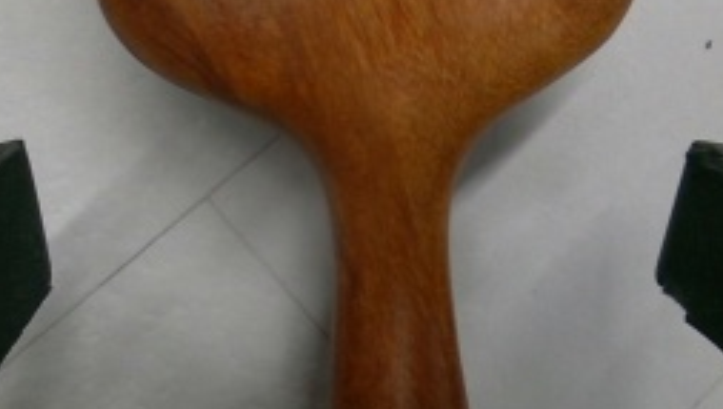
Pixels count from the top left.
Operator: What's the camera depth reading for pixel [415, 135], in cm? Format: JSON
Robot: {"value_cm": 8.5}
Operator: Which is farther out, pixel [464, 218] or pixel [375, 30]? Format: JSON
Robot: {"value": "pixel [464, 218]"}
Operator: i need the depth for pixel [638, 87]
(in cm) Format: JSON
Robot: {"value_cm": 12.8}
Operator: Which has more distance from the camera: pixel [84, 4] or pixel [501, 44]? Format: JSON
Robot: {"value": "pixel [84, 4]"}
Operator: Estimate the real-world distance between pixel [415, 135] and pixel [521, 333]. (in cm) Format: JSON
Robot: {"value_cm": 5.3}
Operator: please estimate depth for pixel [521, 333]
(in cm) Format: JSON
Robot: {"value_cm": 11.9}
